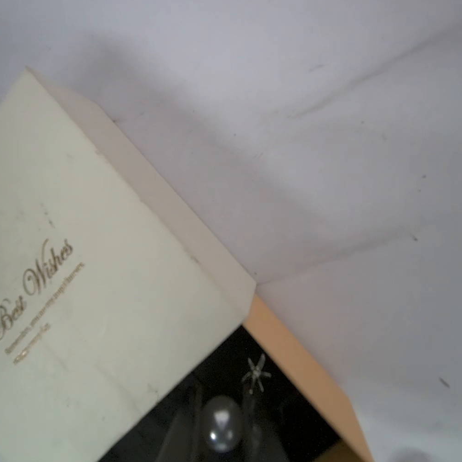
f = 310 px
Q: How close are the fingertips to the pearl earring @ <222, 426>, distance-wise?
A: 0.3 inches
